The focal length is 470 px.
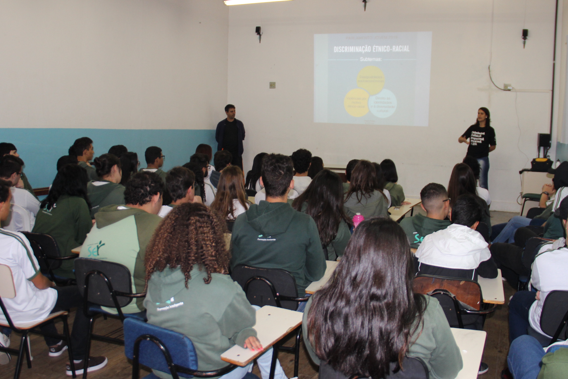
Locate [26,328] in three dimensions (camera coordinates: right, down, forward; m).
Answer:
(-1.26, 0.69, 2.39)

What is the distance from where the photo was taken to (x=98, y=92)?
6621 millimetres

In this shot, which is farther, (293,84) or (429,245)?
(293,84)

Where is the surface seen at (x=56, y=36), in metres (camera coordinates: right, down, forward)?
(-2.79, -1.88, 5.97)

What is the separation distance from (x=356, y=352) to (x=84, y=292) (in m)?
1.65

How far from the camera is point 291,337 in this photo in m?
3.04

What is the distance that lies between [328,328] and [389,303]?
0.69 feet

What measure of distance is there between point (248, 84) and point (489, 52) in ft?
14.9

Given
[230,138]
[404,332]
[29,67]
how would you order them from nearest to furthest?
[404,332] → [29,67] → [230,138]

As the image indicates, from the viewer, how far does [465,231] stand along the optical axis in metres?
2.40

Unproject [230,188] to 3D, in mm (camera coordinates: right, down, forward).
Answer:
(-390, -5, 3505)

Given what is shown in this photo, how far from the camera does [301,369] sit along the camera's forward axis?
2797mm

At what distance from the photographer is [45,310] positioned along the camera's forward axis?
250cm

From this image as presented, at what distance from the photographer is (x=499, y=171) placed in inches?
308

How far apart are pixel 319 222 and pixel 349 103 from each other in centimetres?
608

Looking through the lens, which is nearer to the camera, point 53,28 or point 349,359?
point 349,359

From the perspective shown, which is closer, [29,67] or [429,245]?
[429,245]

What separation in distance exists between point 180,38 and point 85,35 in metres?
2.06

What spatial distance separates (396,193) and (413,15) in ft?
15.8

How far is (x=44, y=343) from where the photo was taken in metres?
3.16

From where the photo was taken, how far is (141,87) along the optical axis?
24.3 feet

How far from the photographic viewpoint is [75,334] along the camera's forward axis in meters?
2.73

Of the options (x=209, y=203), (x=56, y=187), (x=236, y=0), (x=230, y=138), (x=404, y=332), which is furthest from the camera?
(x=230, y=138)
